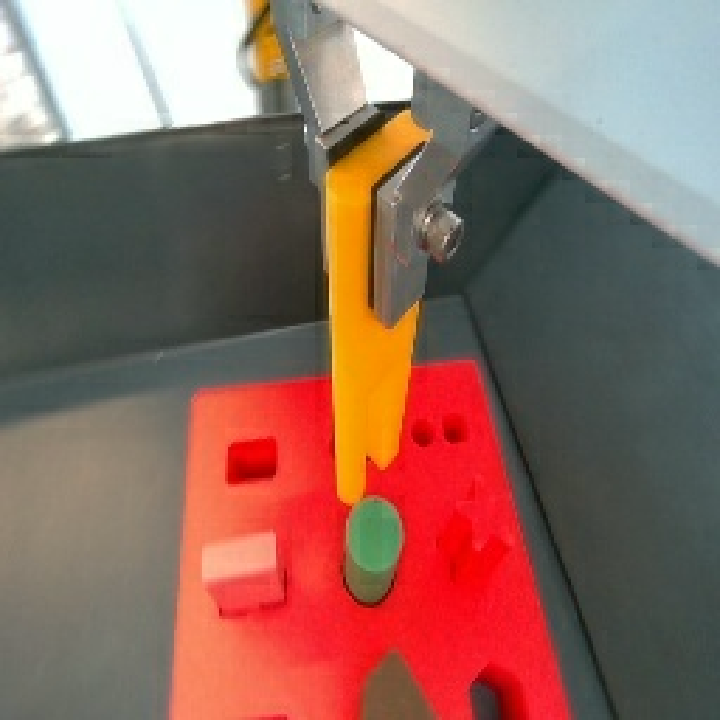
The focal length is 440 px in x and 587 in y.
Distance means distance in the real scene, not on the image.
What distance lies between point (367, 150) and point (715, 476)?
0.294 metres

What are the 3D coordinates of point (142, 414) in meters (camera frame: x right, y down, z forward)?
(-0.185, 0.036, 0.386)

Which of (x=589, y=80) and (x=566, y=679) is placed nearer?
(x=589, y=80)

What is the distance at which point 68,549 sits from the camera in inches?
13.12

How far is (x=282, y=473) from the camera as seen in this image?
1.031ft

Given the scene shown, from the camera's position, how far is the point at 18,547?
33.3 cm

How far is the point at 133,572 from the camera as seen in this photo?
0.328m

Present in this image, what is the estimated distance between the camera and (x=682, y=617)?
27.7 centimetres

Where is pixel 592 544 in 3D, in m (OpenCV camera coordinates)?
(0.179, 0.103, 0.324)

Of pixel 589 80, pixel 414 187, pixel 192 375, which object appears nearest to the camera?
pixel 589 80

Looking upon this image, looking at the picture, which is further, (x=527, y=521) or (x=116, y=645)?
(x=527, y=521)

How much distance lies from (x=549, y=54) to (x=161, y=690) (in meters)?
0.345

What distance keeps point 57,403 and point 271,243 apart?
220mm

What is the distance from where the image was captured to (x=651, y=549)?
0.973ft

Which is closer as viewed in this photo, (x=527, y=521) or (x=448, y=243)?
(x=448, y=243)

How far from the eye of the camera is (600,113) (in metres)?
0.063

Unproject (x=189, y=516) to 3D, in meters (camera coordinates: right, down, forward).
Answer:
(-0.110, 0.080, 0.297)

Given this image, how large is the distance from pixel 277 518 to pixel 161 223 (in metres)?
0.205

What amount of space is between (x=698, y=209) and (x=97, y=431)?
1.379 feet

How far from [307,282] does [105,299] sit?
0.178m

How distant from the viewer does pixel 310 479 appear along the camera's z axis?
313 mm

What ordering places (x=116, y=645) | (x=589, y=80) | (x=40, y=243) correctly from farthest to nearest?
(x=40, y=243) → (x=116, y=645) → (x=589, y=80)

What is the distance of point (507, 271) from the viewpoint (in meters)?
0.426
